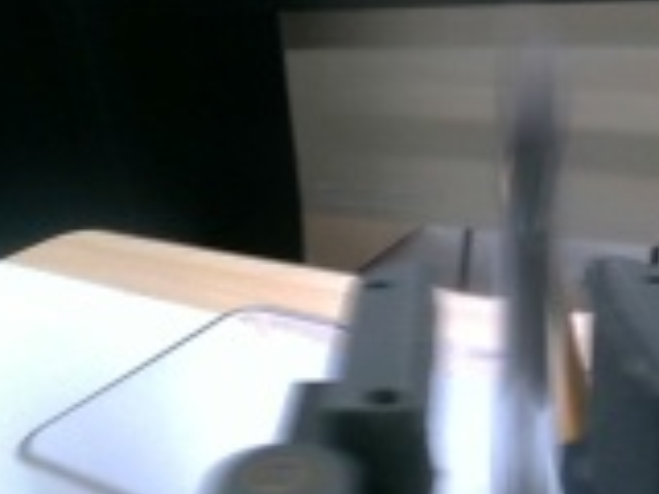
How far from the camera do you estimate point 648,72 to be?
1367 mm

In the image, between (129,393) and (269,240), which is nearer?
(129,393)

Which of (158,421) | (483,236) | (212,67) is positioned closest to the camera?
(158,421)

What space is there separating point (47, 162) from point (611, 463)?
5.137 ft

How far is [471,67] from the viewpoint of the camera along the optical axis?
1.557 meters

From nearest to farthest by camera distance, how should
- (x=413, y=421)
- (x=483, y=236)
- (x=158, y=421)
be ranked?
1. (x=413, y=421)
2. (x=158, y=421)
3. (x=483, y=236)

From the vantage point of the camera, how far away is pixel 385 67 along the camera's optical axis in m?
1.661

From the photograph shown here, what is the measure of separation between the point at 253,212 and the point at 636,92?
25.22 inches

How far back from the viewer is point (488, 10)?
1497 millimetres

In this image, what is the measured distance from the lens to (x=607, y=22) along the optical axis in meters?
1.377

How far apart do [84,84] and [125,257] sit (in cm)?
95.8

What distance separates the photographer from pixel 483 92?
1.561 m

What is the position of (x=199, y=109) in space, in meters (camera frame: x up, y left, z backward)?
(0.216, 0.198, -1.449)

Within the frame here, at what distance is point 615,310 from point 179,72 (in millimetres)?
1399

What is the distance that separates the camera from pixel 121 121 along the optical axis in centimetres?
152.6

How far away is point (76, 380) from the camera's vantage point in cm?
40.4

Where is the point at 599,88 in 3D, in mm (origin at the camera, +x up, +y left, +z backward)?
(259, -442, -1429)

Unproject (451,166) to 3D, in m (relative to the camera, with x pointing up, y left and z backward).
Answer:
(0.149, -0.230, -1.663)

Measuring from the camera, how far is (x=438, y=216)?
5.660 ft

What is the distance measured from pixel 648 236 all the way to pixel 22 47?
3.550 ft

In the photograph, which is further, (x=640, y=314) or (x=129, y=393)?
(x=129, y=393)

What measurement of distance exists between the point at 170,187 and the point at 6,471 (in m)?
1.234

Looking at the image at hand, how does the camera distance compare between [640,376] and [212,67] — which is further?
[212,67]
